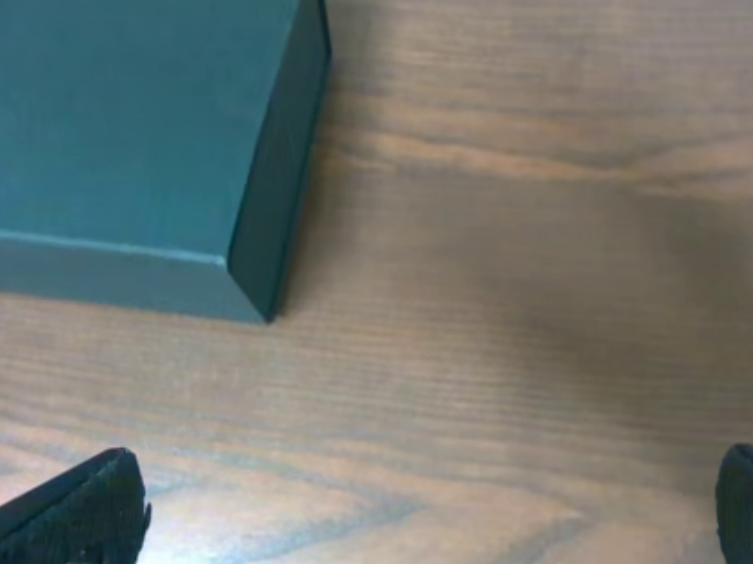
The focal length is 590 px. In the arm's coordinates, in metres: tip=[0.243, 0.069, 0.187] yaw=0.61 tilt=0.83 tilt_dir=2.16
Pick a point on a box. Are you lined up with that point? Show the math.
Box: pixel (84, 86)
Where the gripper would land if lowered straight down: (408, 511)
Offset right in the image ≈ -0.140 m
Offset up in the image ≈ 0.163 m
Image right, in the arm's axes = (cos(yaw), sin(yaw)) = (cos(0.61), sin(0.61)) = (0.820, 0.573)
Image up, in the arm's axes = (-sin(yaw), cos(yaw)) = (-0.573, 0.820)
Move = offset right · image right + offset up · image up = -0.140 · (0.820, 0.573) + 0.163 · (-0.573, 0.820) = (-0.208, 0.053) m
New position = tip + move = (0.243, 0.069) + (-0.208, 0.053) = (0.035, 0.122) m
Distance to move = √((-0.208)² + 0.053²) = 0.215 m
Lined up (within 0.02 m)? 0.215 ≥ 0.02, so no
